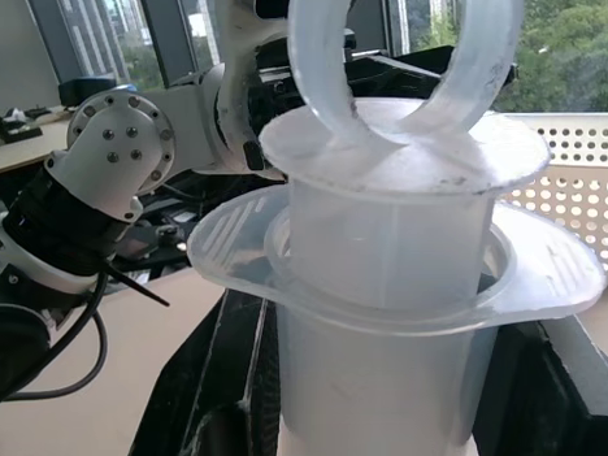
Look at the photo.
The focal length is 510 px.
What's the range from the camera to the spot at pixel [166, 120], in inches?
11.0 in
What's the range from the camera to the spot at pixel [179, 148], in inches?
11.1 in
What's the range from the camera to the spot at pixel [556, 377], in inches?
2.5 in
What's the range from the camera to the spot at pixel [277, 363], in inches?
3.2 in
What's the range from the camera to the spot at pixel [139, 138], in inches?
10.8 in
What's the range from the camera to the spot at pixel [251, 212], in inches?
3.3 in
